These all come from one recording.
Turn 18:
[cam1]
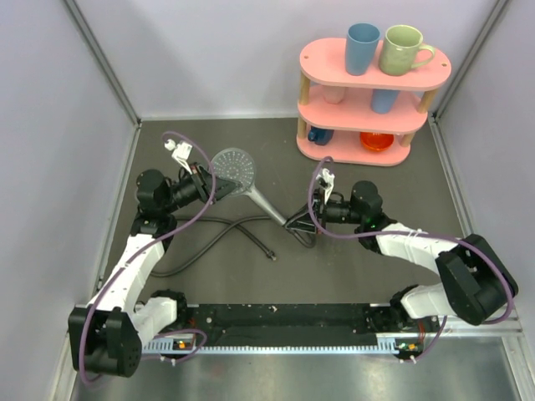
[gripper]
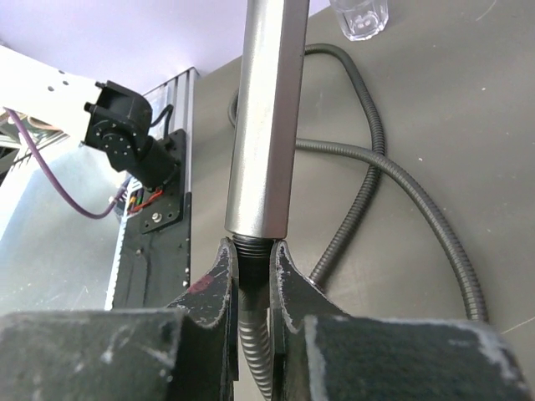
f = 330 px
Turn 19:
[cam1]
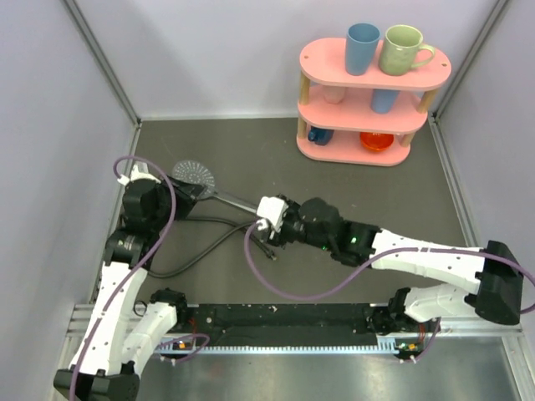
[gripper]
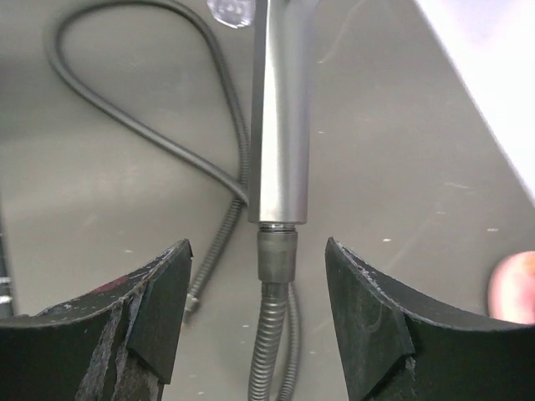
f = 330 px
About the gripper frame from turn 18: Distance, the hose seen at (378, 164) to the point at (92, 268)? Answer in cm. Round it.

That's roughly 42 centimetres.

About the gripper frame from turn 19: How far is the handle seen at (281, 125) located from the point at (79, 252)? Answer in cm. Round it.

~26 centimetres

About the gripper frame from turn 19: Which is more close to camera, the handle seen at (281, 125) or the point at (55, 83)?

The handle seen at (281, 125).

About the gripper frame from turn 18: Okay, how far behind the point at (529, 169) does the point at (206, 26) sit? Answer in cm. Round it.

Something like 36 centimetres.

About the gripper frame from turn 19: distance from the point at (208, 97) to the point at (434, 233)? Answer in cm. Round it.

About 35 centimetres, straight-line.

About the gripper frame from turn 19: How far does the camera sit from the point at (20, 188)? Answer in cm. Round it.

The depth is 33 centimetres.

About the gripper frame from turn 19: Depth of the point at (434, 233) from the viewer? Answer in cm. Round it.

The point at (434, 233) sits about 44 centimetres away.

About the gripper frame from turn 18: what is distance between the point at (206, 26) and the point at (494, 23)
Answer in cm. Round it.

Just about 49 centimetres.

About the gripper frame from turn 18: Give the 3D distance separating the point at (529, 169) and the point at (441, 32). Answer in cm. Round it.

24 centimetres

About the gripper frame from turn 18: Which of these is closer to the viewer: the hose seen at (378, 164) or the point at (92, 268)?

Pretty sure it's the hose seen at (378, 164).

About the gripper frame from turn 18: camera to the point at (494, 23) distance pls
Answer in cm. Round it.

It's about 39 centimetres away.

